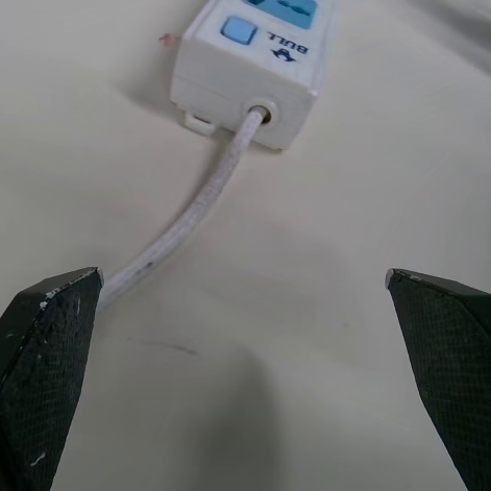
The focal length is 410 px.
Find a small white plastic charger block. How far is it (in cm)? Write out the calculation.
Pixel: (249, 52)
Opposite edges: (179, 52), (323, 77)
Apparent span = √((323 − 179)² + (77 − 52)²) = 146 px
Physical span ≈ 5.8 cm
Depth = focal length × physical span ÷ apparent span = 410 × 5.8 ÷ 146 = 16.3 cm
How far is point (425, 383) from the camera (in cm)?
8.5
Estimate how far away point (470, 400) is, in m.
0.07
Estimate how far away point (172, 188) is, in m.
0.15
